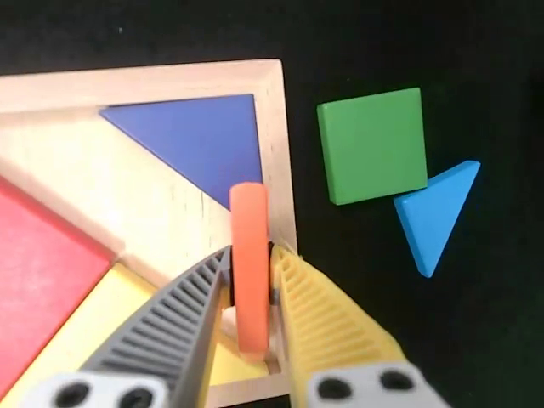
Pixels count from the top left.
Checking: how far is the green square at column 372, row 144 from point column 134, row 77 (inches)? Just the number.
3.3
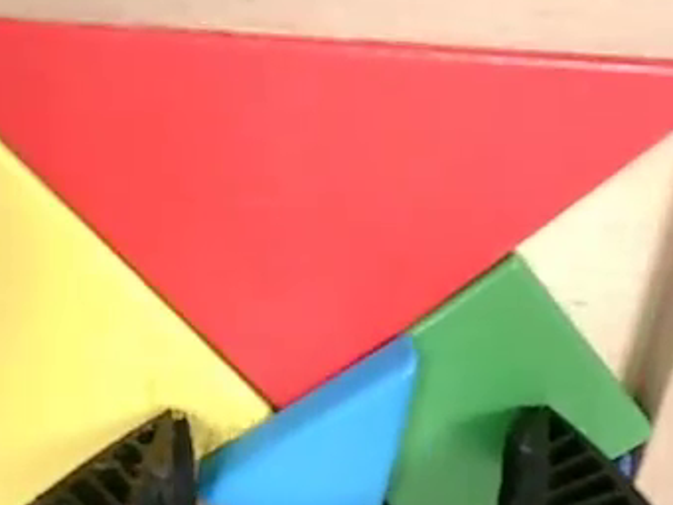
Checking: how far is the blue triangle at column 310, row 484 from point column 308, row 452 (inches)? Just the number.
0.2
